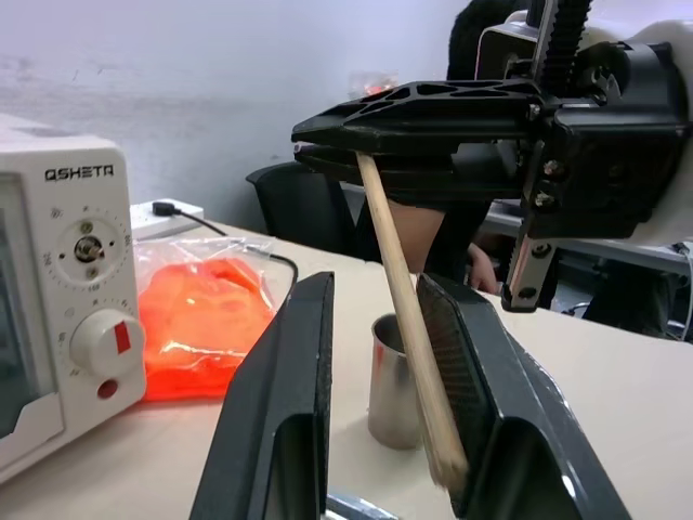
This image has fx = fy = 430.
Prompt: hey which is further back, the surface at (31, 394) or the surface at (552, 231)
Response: the surface at (31, 394)

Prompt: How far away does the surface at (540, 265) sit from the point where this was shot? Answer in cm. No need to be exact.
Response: 14 cm

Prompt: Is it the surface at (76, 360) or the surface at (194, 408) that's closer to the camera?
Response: the surface at (76, 360)

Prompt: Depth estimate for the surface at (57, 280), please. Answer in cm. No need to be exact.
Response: 21 cm

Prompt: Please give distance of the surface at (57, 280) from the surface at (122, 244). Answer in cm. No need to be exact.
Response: 4 cm

